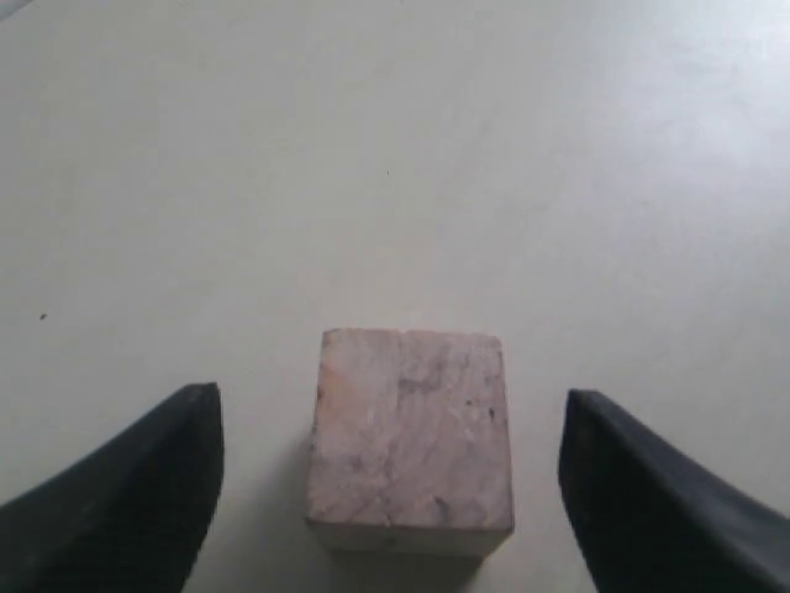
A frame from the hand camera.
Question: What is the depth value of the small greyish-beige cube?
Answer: 4.6 inches

